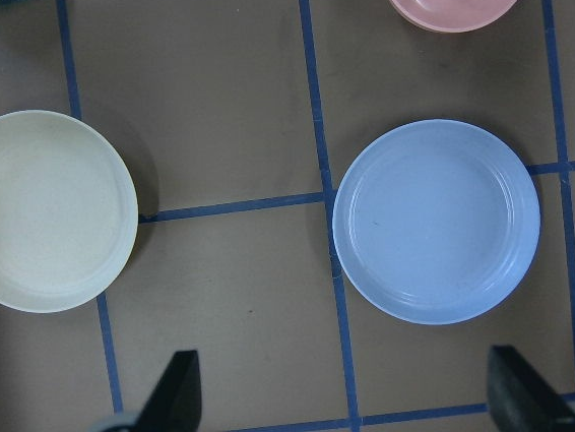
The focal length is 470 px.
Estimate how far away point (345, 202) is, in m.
0.469
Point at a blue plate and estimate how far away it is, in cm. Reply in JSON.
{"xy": [435, 221], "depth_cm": 47.7}
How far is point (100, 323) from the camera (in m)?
0.497
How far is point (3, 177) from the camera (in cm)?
48.3
